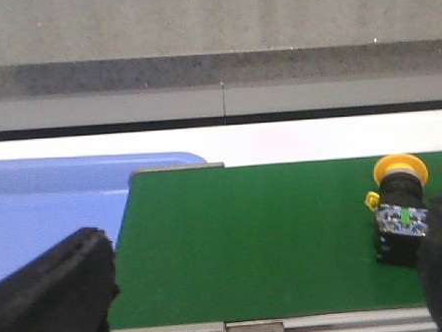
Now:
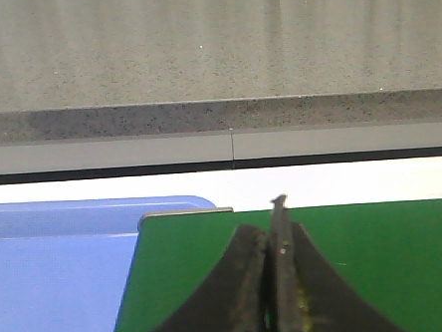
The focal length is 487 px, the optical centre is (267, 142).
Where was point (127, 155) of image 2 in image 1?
[116, 110]
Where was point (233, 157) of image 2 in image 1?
[224, 112]
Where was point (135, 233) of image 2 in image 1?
[126, 190]
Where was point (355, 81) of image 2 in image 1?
[349, 32]
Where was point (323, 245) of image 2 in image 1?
[315, 199]
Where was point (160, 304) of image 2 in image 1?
[153, 259]
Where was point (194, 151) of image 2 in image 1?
[185, 106]
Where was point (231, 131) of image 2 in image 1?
[222, 85]
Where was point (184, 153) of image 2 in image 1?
[174, 108]
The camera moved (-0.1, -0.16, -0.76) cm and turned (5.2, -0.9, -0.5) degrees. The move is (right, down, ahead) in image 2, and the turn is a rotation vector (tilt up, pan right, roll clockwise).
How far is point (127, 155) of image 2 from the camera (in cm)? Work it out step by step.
In image 1: (116, 110)
Lens distortion: small
Without the rotation = (116, 110) rotated by (-5.2, 0.9, 0.5) degrees = (125, 153)
Disparity in x = 125 − 127 = -2 px, too small to triangulate
Depth ≈ 58.3 cm
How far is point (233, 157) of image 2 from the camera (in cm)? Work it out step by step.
In image 1: (224, 112)
Lens distortion: small
Without the rotation = (224, 112) rotated by (-5.2, 0.9, 0.5) degrees = (232, 156)
Disparity in x = 232 − 233 = -1 px, too small to triangulate
Depth ≈ 59.5 cm
